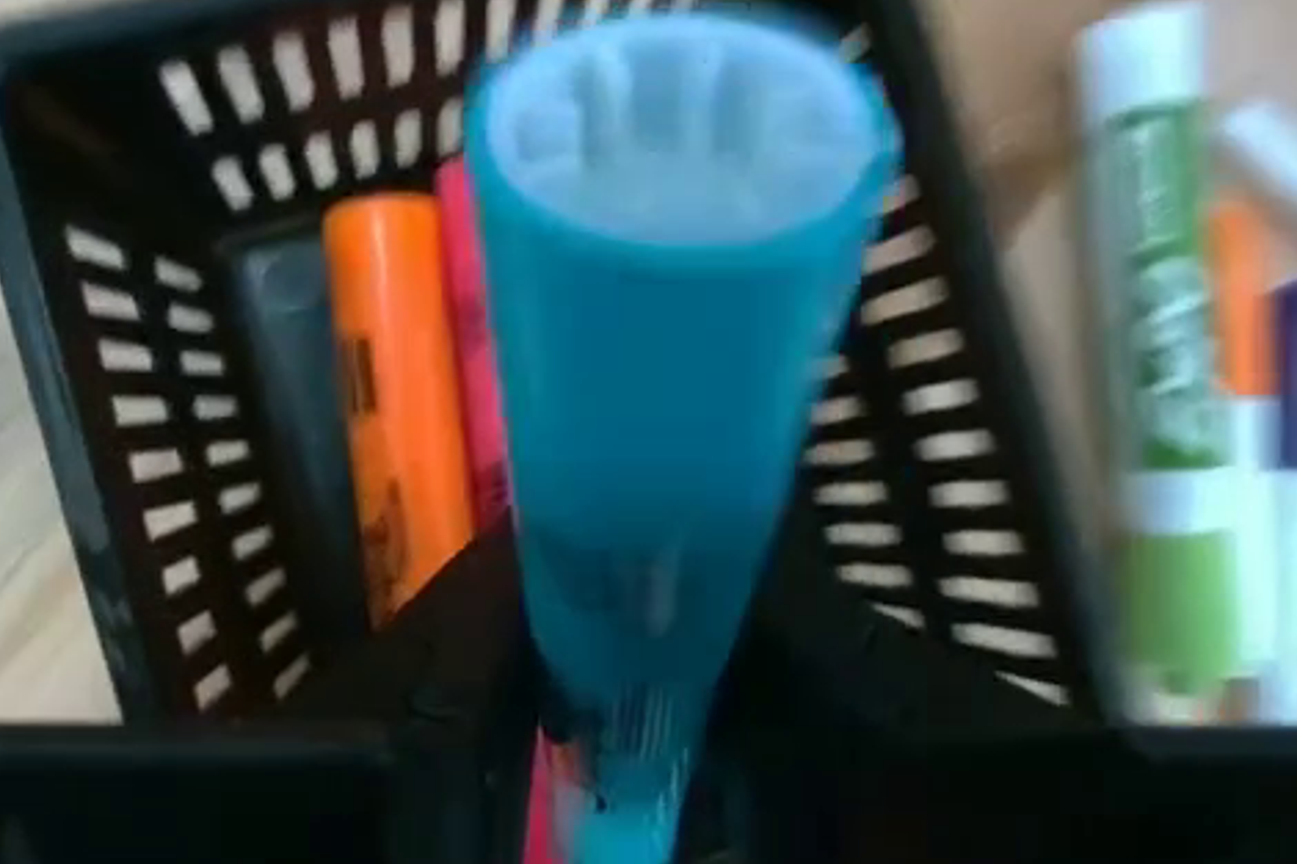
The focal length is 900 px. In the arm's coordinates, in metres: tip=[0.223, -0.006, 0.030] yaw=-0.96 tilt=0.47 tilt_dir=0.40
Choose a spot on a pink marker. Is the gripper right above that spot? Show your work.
Pink marker: pixel (478, 423)
Going straight down, the gripper lands at: (568, 532)
Error right in the image ≈ -0.016 m
Error up in the image ≈ 0.017 m
Image right, in the arm's axes = (cos(yaw), sin(yaw)) = (cos(-0.96), sin(-0.96)) = (0.574, -0.819)
Image up, in the arm's axes = (-sin(yaw), cos(yaw)) = (0.819, 0.574)
Move = error right × image right + error up × image up = -0.016 × (0.574, -0.819) + 0.017 × (0.819, 0.574) = (0.005, 0.023) m
Target = tip + move = (0.223, -0.006) + (0.005, 0.023) = (0.228, 0.017) m
Length of the move = √(0.005² + 0.023²) = 0.024 m
Lined up (within 0.02 m)? 0.024 ≥ 0.02, so no
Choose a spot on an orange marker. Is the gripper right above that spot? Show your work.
Orange marker: pixel (379, 233)
Going straight down, the gripper lands at: (568, 532)
Error right in the image ≈ -0.032 m
Error up in the image ≈ 0.045 m
Image right, in the arm's axes = (cos(yaw), sin(yaw)) = (cos(-0.96), sin(-0.96)) = (0.574, -0.819)
Image up, in the arm's axes = (-sin(yaw), cos(yaw)) = (0.819, 0.574)
Move = error right × image right + error up × image up = -0.032 × (0.574, -0.819) + 0.045 × (0.819, 0.574) = (0.018, 0.052) m
Target = tip + move = (0.223, -0.006) + (0.018, 0.052) = (0.241, 0.046) m
Length of the move = √(0.018² + 0.052²) = 0.055 m
Lined up (within 0.02 m)? 0.055 ≥ 0.02, so no
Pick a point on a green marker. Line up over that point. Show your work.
Green marker: pixel (1141, 51)
Going straight down, the gripper lands at: (568, 532)
Error right in the image ≈ 0.101 m
Error up in the image ≈ 0.083 m
Image right, in the arm's axes = (cos(yaw), sin(yaw)) = (cos(-0.96), sin(-0.96)) = (0.574, -0.819)
Image up, in the arm's axes = (-sin(yaw), cos(yaw)) = (0.819, 0.574)
Move = error right × image right + error up × image up = 0.101 × (0.574, -0.819) + 0.083 × (0.819, 0.574) = (0.126, -0.035) m
Target = tip + move = (0.223, -0.006) + (0.126, -0.035) = (0.349, -0.041) m
Length of the move = √(0.126² + (-0.035)²) = 0.131 m
Lined up before the move (within 0.02 m)? 0.131 ≥ 0.02, so no
